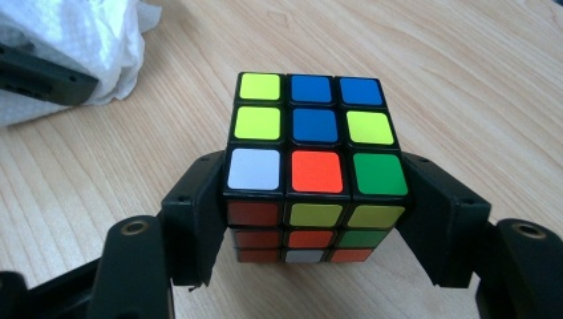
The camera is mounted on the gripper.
What's the camera depth reading for pixel column 337, row 128 in cm?
Approximately 8.7 centimetres

Does pixel column 206, row 137 sit beyond the 10 centimetres mark from the camera? True or false?
True

Say which is more distant from the camera: pixel column 432, row 128 or pixel column 29, row 84.
Pixel column 432, row 128

3.7 centimetres — is pixel column 437, row 255 closer than that to the camera? True or false?
False

From the camera's point of view, is pixel column 25, row 258 more than 6 centimetres away? True or false?
True

Where along the depth axis is pixel column 562, row 149, counting from the camera in cm?
Approximately 16.8 centimetres

